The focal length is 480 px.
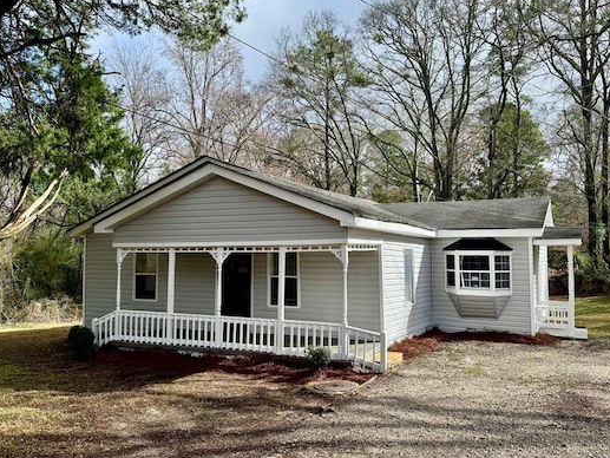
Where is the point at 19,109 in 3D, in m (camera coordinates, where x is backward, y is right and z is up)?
(-8.00, -4.70, 1.97)

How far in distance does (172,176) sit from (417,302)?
262 inches

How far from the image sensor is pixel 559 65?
80.4 ft

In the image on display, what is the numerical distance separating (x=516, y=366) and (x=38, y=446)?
7709 millimetres

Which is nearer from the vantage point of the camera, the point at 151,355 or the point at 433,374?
the point at 433,374

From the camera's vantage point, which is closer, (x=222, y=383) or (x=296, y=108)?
(x=222, y=383)

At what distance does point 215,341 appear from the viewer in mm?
10068

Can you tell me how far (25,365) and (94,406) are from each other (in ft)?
12.9

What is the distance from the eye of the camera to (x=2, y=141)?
7961mm

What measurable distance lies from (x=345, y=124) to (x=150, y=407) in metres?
23.4

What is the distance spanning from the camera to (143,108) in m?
25.1

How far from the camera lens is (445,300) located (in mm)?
13078

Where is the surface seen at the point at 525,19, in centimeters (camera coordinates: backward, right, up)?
(-661, 308, 292)

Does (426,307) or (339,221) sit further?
(426,307)

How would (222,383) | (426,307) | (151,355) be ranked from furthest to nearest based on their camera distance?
(426,307) → (151,355) → (222,383)

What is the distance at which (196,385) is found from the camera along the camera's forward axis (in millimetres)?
8086

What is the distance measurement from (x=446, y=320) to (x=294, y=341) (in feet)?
14.8

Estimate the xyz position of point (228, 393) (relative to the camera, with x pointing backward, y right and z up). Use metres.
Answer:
(-7.55, -1.18, -2.52)

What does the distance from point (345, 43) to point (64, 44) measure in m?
19.9

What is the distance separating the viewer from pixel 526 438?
538cm

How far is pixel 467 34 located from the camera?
22.0 m

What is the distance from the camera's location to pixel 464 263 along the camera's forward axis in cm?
1249

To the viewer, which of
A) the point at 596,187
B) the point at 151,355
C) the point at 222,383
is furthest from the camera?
the point at 596,187
